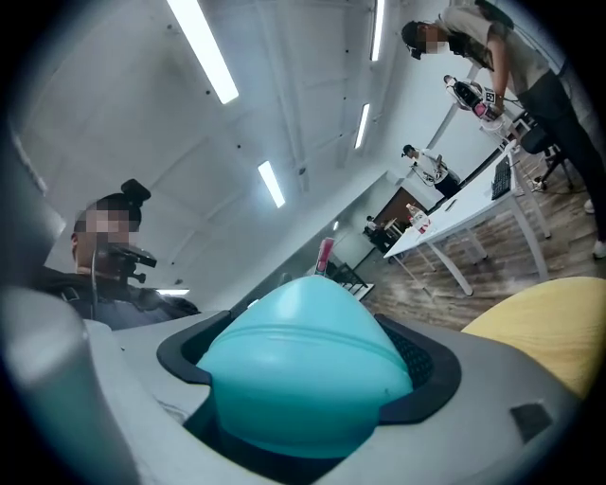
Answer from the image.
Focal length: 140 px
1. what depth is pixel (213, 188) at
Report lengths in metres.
2.72 metres
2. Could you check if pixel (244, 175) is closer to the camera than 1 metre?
no
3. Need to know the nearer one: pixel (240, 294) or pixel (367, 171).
pixel (240, 294)
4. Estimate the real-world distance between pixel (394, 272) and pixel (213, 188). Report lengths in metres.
4.76 metres
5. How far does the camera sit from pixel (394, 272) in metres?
3.31 metres
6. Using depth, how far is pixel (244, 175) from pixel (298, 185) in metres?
1.83 metres
